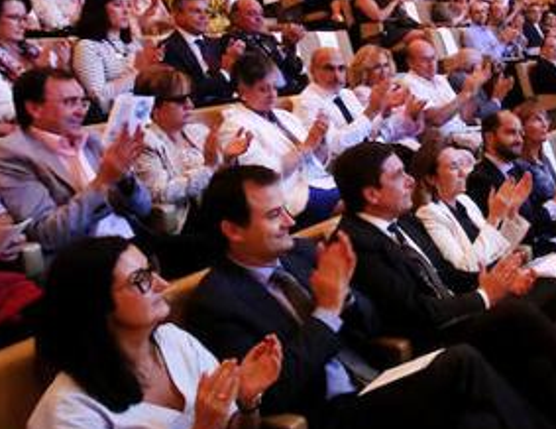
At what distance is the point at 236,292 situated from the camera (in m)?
1.58

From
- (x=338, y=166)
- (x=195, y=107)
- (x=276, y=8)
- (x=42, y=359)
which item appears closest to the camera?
(x=42, y=359)

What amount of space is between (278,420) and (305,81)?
3225 mm

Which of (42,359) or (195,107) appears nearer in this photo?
(42,359)

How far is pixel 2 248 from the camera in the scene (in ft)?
5.62

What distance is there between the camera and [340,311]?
167 centimetres

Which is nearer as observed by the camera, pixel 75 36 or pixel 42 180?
pixel 42 180

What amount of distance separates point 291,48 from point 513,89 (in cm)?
156

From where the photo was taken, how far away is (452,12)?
21.7 feet

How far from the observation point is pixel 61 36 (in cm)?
373

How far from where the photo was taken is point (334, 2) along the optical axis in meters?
6.14

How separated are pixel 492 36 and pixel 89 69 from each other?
13.0 feet

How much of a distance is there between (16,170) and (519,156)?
5.55 feet

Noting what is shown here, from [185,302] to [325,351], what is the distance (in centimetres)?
30

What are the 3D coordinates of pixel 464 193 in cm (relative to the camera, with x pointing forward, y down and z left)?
(256, -7, -60)

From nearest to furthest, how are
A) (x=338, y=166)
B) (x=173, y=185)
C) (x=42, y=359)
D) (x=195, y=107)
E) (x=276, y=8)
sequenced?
(x=42, y=359), (x=338, y=166), (x=173, y=185), (x=195, y=107), (x=276, y=8)

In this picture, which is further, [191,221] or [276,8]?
[276,8]

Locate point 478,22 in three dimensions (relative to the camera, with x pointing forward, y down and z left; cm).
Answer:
(662, -161, -168)

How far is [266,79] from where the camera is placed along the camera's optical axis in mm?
2751

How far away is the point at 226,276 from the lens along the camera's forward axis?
1.60 m

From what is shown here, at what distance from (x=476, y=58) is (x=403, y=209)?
2.75m

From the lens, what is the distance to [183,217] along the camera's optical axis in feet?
8.03

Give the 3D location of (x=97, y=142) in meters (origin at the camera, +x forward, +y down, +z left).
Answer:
(2.32, -0.20, 0.51)
